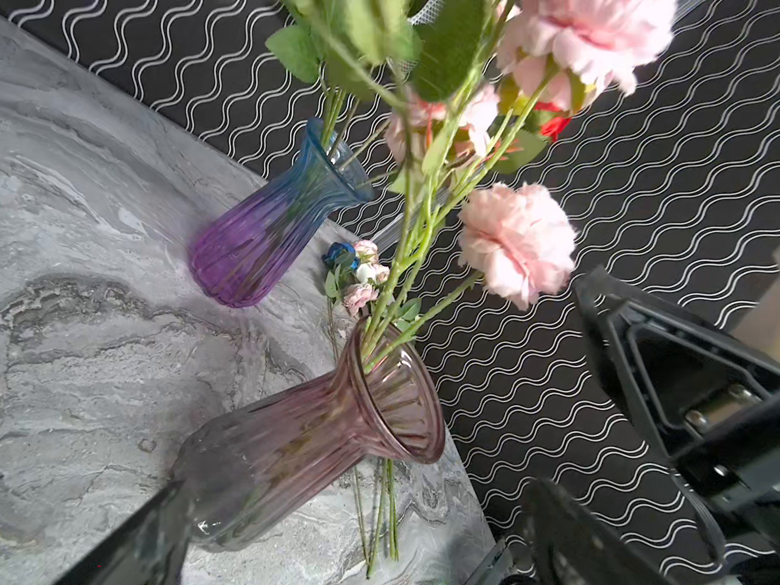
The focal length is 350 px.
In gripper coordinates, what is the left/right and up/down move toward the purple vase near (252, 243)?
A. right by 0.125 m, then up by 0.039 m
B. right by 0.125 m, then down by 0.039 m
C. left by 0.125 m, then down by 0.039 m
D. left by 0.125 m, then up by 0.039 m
C
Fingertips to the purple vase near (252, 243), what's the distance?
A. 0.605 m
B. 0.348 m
B
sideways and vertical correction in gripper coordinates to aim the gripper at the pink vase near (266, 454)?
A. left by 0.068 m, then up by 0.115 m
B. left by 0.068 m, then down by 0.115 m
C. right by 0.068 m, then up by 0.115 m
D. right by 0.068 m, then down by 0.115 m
B
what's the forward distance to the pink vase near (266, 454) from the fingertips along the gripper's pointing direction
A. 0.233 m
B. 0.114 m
B
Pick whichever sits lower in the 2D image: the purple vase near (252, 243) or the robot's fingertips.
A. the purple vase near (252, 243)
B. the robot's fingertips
B
